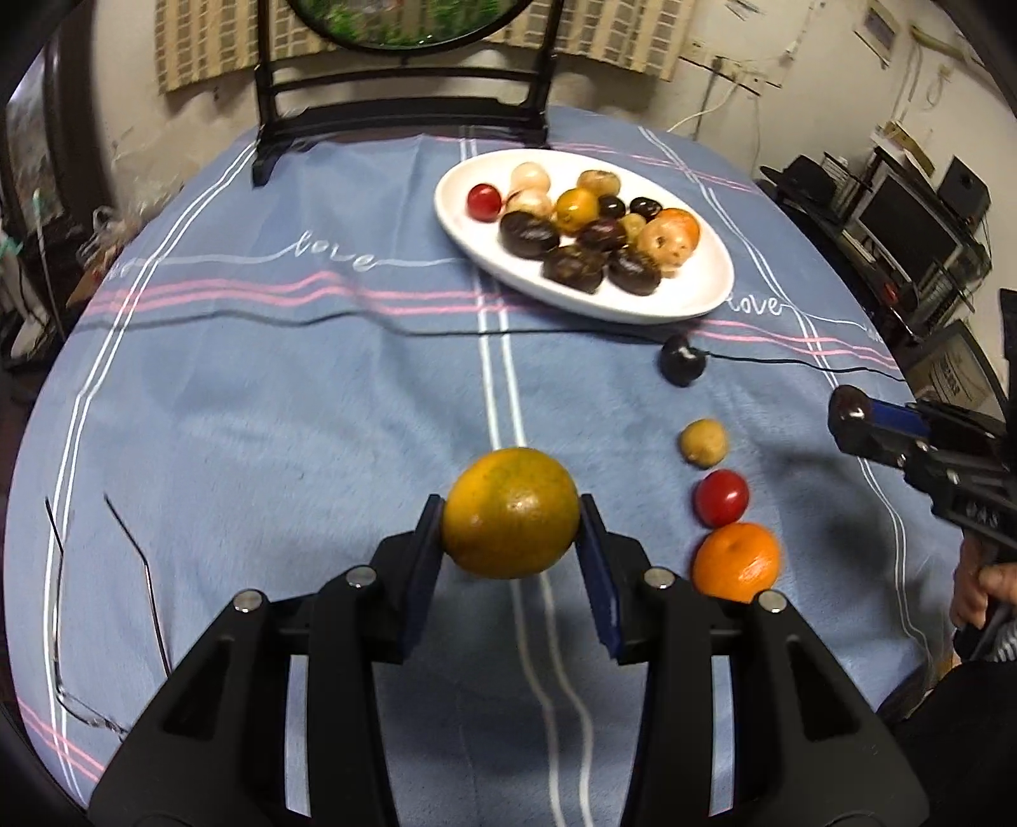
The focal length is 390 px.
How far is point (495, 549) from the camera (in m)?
0.098
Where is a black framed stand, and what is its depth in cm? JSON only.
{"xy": [524, 119], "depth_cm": 40.7}
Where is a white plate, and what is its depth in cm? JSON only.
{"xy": [704, 282], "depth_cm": 28.6}
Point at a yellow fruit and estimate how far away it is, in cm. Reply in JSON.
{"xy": [510, 518], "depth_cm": 9.9}
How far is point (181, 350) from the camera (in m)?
0.190
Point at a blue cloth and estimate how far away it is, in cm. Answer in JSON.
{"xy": [241, 389], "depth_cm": 18.6}
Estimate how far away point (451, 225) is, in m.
0.242
